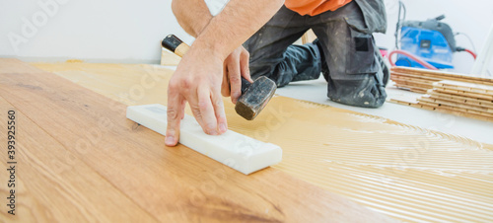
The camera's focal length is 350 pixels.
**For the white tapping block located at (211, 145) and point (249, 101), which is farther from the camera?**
Point (249, 101) lies farther out.

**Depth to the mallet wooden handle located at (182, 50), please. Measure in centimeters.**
Roughly 62.8 centimeters from the viewpoint.

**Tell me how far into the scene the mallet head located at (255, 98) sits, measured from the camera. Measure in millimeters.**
Around 611 millimeters.

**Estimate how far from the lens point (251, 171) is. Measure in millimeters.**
Maybe 465 millimeters.

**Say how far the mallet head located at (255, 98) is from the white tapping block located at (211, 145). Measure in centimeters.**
Around 15.4 centimeters.

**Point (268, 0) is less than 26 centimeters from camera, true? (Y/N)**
N

